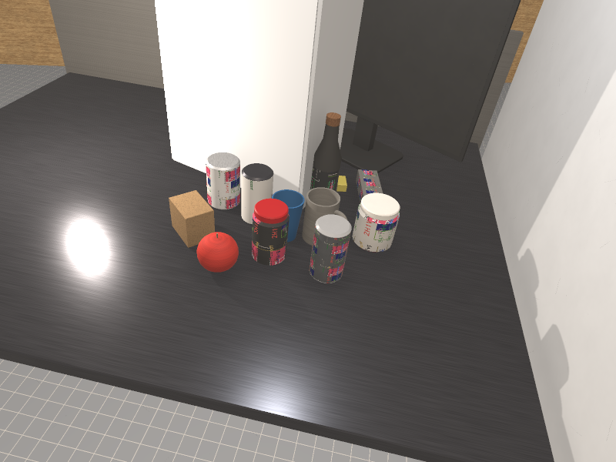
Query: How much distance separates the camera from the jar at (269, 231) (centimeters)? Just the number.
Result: 80.5
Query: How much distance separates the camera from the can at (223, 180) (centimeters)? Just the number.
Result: 94.0
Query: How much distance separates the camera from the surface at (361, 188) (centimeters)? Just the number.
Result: 106.1
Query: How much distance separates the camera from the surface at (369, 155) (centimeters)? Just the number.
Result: 123.7
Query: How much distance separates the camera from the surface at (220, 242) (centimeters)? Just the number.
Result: 80.2
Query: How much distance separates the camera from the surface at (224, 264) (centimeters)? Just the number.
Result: 80.4
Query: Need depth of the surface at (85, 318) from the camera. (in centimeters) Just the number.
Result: 72.7
